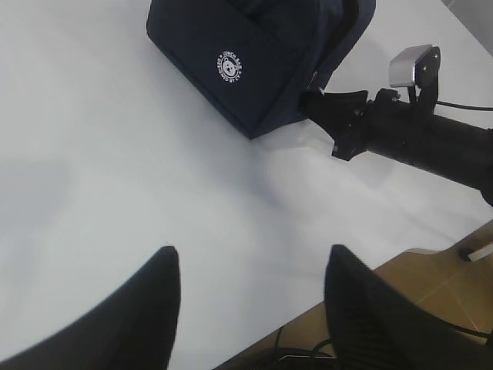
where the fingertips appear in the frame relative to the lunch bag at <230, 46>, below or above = below
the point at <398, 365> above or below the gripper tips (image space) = below
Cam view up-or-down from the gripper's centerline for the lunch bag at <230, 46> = up
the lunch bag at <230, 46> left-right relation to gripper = left
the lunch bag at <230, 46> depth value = 395 mm
